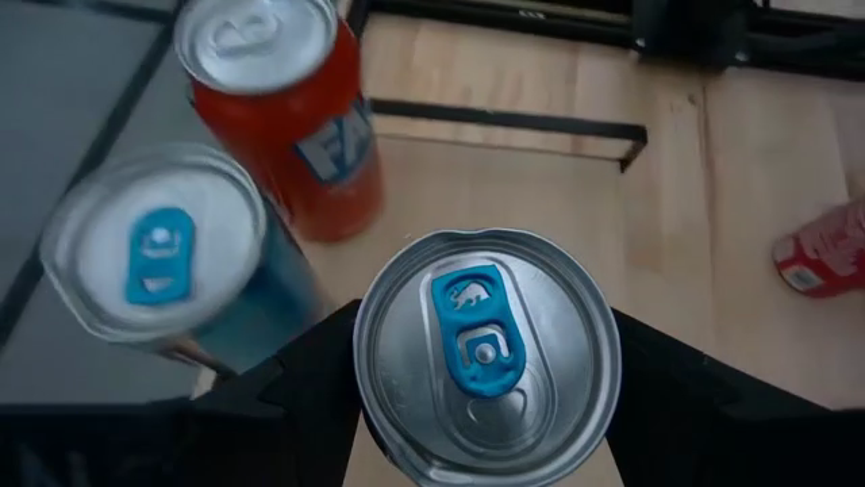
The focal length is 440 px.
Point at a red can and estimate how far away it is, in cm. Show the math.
Position in the image: (818, 256)
Edges: (816, 221), (837, 294)
Apparent size = √((837 − 816)² + (294 − 221)²) = 76 px
Real size ≈ 6.3 cm
Distance from the camera = focal length × real size / apparent size = 440 × 6.3 / 76 = 36.5 cm
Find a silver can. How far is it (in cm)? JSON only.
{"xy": [179, 271], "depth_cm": 9.8}
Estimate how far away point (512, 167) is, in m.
0.269
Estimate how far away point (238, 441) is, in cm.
4.6
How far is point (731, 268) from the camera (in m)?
0.402
